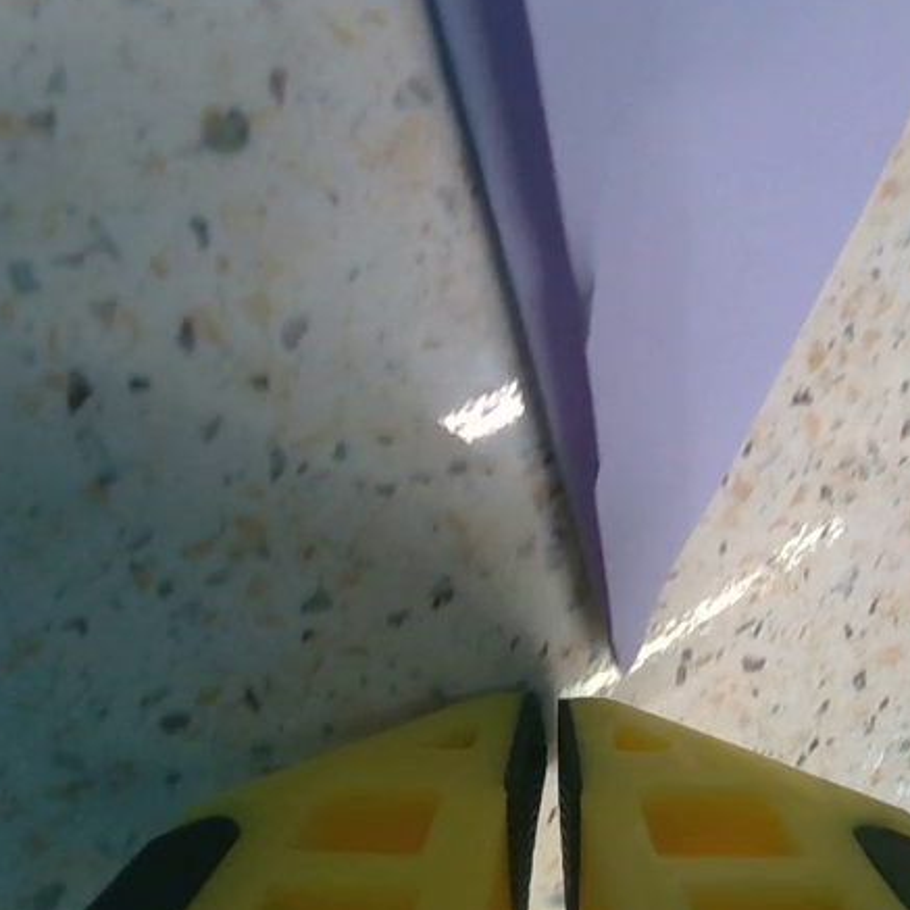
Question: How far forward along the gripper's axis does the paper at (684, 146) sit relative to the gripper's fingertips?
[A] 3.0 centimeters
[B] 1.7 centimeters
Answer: B

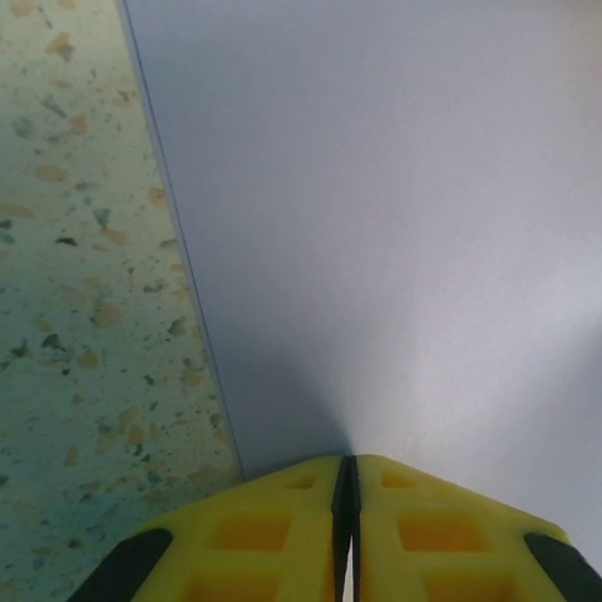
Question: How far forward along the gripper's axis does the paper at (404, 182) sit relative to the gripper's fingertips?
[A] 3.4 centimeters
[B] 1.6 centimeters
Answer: B

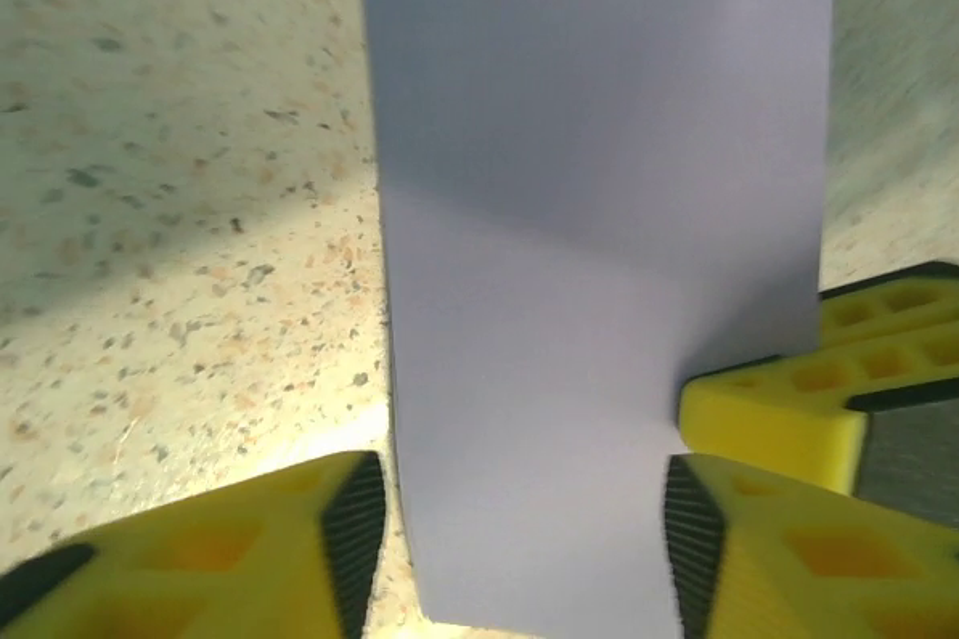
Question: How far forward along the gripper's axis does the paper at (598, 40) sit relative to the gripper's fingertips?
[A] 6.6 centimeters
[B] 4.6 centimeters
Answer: A

